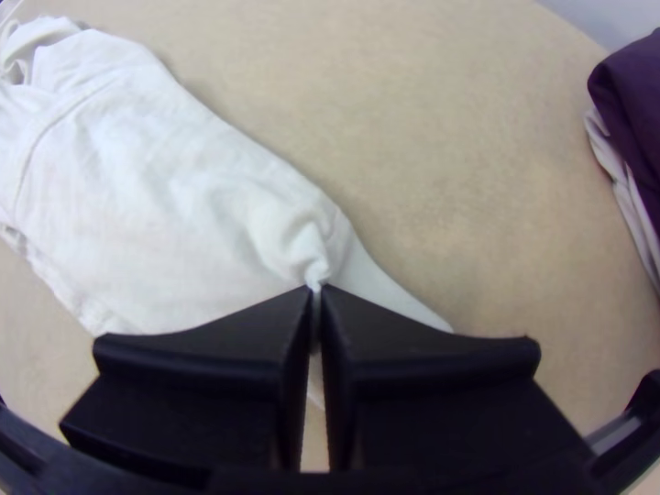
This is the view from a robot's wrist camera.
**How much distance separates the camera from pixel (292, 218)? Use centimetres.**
roughly 13.0 centimetres

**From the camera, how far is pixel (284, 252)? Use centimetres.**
roughly 12.9 centimetres

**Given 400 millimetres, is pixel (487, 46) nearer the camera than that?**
yes

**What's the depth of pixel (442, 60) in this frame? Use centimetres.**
roughly 16.6 centimetres

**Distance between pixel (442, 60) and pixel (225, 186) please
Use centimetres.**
roughly 15.4 centimetres

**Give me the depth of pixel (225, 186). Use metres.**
roughly 0.138 metres

